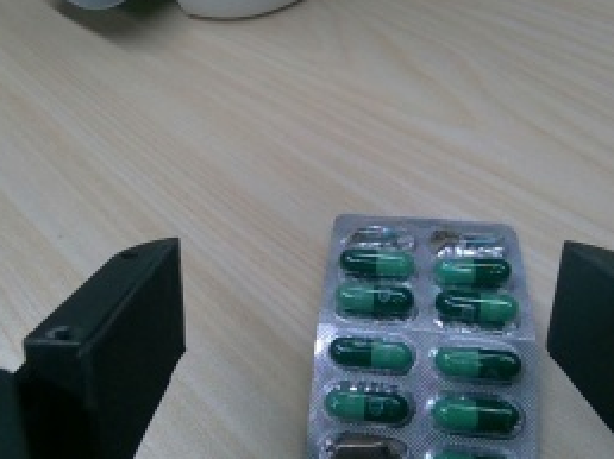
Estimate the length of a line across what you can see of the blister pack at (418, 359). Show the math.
Physical span ≈ 5.6 cm
Edges: (313, 353), (537, 367)
Apparent span = √((537 - 313)² + (367 - 353)²) = 224 px
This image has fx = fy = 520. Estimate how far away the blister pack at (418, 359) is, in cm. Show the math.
Depth = focal length × physical span / apparent span = 520 × 5.6 / 224 = 13.0 cm
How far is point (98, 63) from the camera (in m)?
0.216
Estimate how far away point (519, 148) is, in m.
0.176
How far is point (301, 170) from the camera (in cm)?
17.8
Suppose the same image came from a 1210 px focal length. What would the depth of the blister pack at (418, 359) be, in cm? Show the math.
Depth = focal length × physical span / apparent span = 1210 × 5.6 / 224 = 30.2 cm
